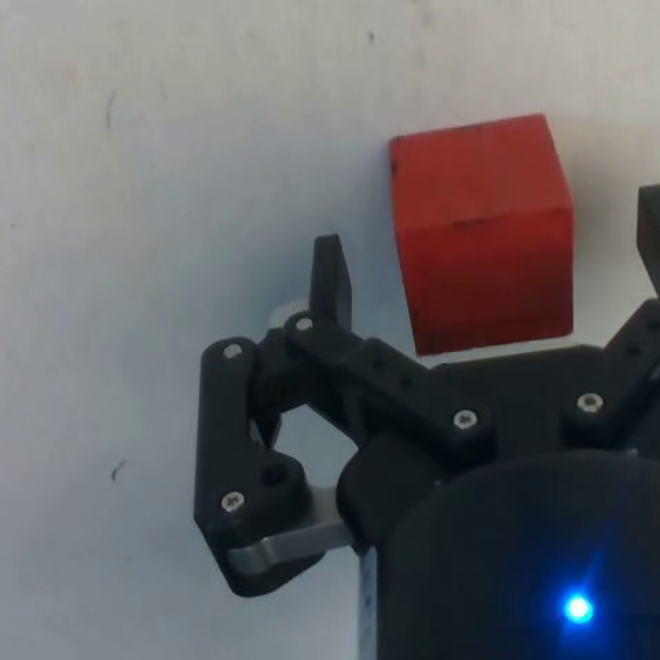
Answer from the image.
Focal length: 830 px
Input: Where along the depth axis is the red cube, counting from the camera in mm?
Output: 230
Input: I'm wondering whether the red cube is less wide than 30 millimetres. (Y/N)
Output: N.
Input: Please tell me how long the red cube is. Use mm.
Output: 68
